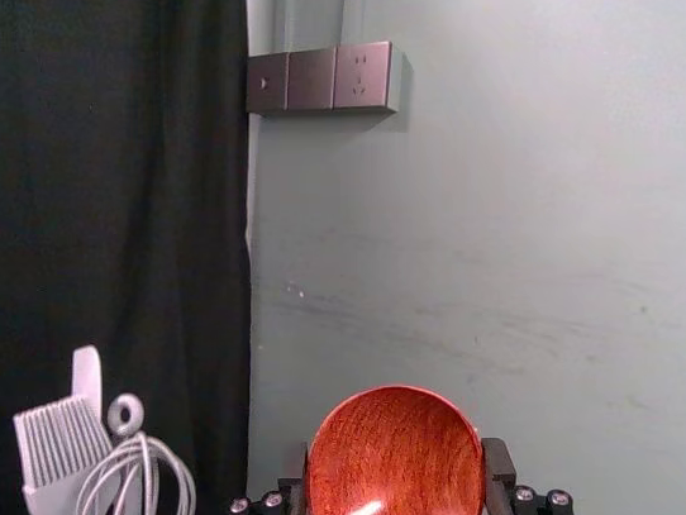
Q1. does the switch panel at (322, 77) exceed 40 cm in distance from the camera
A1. yes

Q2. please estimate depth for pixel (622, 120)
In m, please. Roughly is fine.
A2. ~0.56 m

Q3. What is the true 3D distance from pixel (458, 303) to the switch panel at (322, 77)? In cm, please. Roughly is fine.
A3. ~38 cm

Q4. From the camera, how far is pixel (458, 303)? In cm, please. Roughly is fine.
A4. ~69 cm

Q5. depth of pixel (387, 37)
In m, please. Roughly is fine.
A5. ~0.72 m

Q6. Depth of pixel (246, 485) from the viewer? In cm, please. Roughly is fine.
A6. ~95 cm

